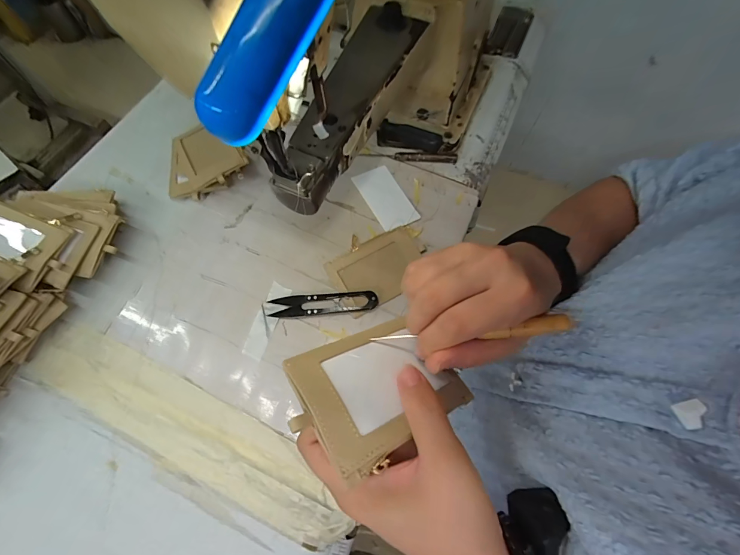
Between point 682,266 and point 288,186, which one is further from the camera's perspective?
point 288,186

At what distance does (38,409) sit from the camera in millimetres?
331

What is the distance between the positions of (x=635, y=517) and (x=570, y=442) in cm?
4.6

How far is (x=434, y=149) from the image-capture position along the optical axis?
0.463 meters

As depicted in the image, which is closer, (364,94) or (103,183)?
(364,94)

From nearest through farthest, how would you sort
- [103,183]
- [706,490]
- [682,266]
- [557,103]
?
[706,490]
[682,266]
[103,183]
[557,103]

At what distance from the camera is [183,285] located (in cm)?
38.2

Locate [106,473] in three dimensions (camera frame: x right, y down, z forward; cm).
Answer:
(-24.4, 18.2, 31.2)

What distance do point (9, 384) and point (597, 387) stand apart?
0.528 meters

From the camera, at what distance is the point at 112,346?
35.7cm

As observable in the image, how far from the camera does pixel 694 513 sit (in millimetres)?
163

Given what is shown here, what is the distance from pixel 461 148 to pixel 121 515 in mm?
561

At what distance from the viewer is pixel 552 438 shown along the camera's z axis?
0.225m

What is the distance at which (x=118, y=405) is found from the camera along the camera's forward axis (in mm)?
334

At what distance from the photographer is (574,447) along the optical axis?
21.2cm

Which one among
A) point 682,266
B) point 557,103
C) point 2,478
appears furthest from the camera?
point 557,103

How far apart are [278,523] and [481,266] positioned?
0.289 meters

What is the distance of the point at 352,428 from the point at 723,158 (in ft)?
1.085

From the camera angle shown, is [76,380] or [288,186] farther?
[76,380]

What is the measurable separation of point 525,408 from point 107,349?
0.409m

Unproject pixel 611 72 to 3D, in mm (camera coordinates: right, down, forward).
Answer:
(929, -788, 1296)

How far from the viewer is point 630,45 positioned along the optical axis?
120.6cm

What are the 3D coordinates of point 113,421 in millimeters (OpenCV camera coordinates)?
(-250, 140, 329)
